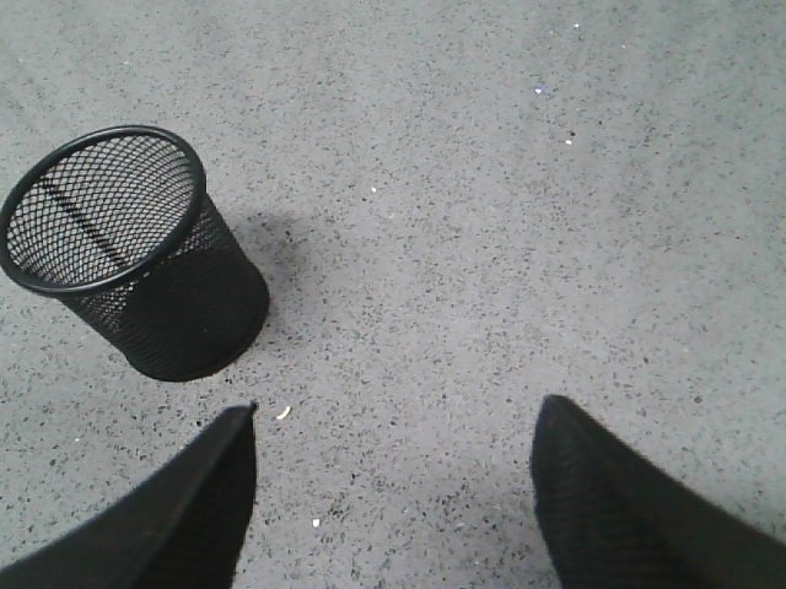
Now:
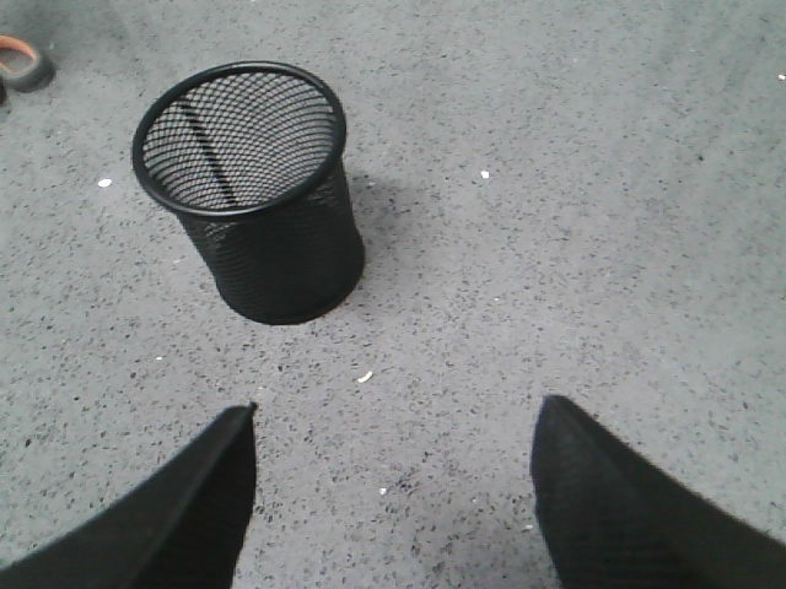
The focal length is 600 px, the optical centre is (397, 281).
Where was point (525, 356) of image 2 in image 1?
[435, 358]
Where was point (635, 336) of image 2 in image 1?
[535, 317]
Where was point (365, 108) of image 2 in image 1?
[249, 148]
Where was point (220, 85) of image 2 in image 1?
[79, 158]
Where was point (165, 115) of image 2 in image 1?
[27, 199]
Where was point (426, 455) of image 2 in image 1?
[353, 477]
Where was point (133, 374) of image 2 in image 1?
[52, 461]
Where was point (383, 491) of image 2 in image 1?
[316, 522]
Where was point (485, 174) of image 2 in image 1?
[374, 189]
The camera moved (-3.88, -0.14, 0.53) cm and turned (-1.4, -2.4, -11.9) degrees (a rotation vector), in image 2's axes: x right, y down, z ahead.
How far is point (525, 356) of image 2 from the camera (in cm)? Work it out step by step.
Same point in image 1: (435, 358)
Lens distortion: small
Corrected for the turn = (435, 358) rotated by (1.4, 2.4, 11.9) degrees = (445, 352)
Shift in x = 445 - 525 = -80 px
Pixels from centre = 445 - 397 = 48 px
Depth = (focal length * move right - pixels from centre * move ahead) / shift = (600 * (-3.88) - 48 * 0.53) / (-80) = (-2328 - 25.44) / (-80) = -2353.44 / (-80) = 29.4 cm
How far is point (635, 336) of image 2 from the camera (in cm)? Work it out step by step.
Same point in image 1: (535, 317)
Lens distortion: small
Corrected for the turn = (535, 317) rotated by (1.4, 2.4, 11.9) degrees = (552, 333)
Shift in x = 552 - 635 = -83 px
Pixels from centre = 552 - 397 = 155 px
Depth = (focal length * move right - pixels from centre * move ahead) / shift = (600 * (-3.88) - 155 * 0.53) / (-83) = (-2328 - 82.15) / (-83) = -2410.15 / (-83) = 29.0 cm
